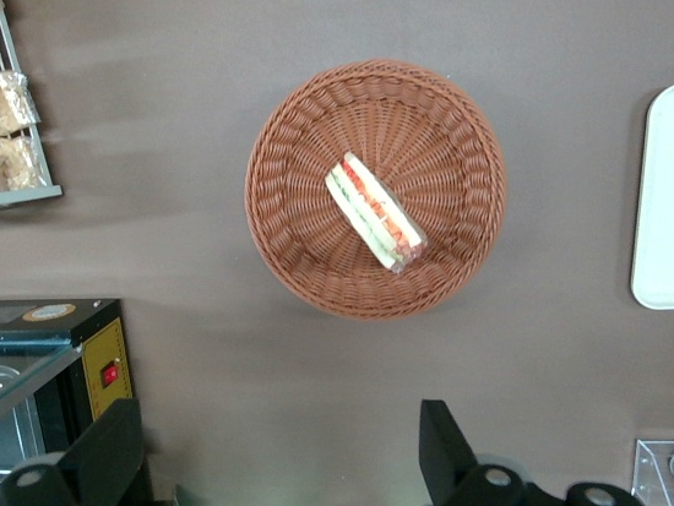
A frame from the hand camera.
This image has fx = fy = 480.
From where this photo was taken, how far away is the spot at <457, 6>? (in m) -> 0.539 m.
Based on this photo, what's the distance between the basket at <293, 218> and the spot at <321, 477>? (in m) -> 0.386 m.
Does the basket at <293, 218> fall at a range of less than 1 m from the camera? -> Yes.
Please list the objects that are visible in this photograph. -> Visible are a wrapped sandwich, a round woven basket, a black and yellow appliance with a red switch, a white tray-like object, packaged items on a rack, a clear object in a corner, and black gripper parts.
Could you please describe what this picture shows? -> The picture shows a grey surface viewed from above, with a wrapped item of food in a round brown wicker container, a black and yellow appliance at the left, and black gripper fingers along the lower edge.
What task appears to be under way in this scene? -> Picking or placing packaged food.
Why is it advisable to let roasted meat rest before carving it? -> Resting allows the meat to retain more of its juices when it is cut.
How far from the spot at <245, 197> is the spot at <193, 213>? (in m) -> 0.104 m.
